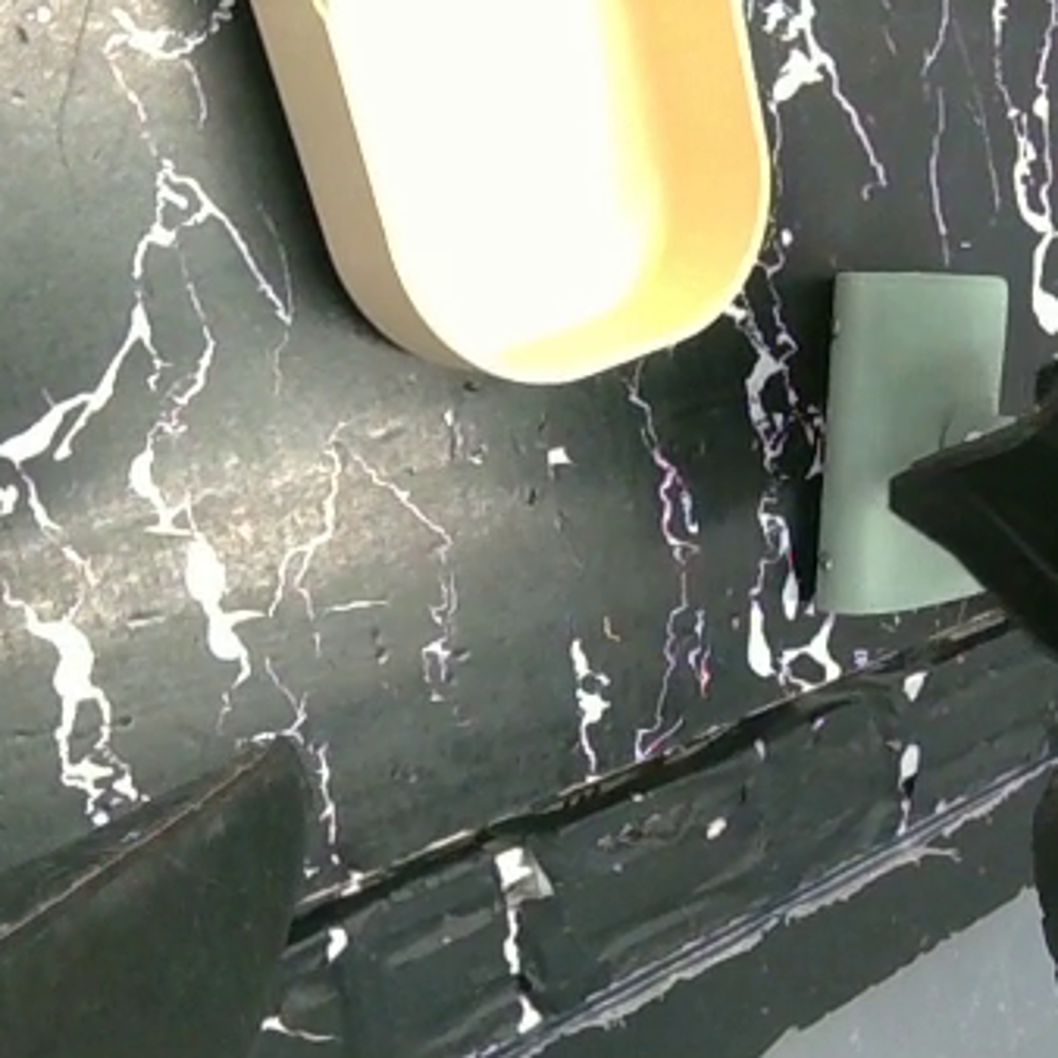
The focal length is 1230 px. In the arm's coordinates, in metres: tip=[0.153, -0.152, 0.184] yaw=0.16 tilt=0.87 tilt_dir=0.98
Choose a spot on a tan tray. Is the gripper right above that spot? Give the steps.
Tan tray: at (502, 29)
Spot straight below the gripper: (202, 531)
Error right in the image ≈ 0.078 m
Error up in the image ≈ 0.112 m
Image right, in the arm's axes = (cos(yaw), sin(yaw)) = (cos(0.16), sin(0.16)) = (0.987, 0.159)
Image up, in the arm's axes = (-sin(yaw), cos(yaw)) = (-0.159, 0.987)
Move = error right × image right + error up × image up = 0.078 × (0.987, 0.159) + 0.112 × (-0.159, 0.987) = (0.059, 0.123) m
Goal = tip + move = (0.153, -0.152) + (0.059, 0.123) = (0.212, -0.029) m
Distance to move = √(0.059² + 0.123²) = 0.136 m
Lined up (within 0.02 m)? 0.136 ≥ 0.02, so no
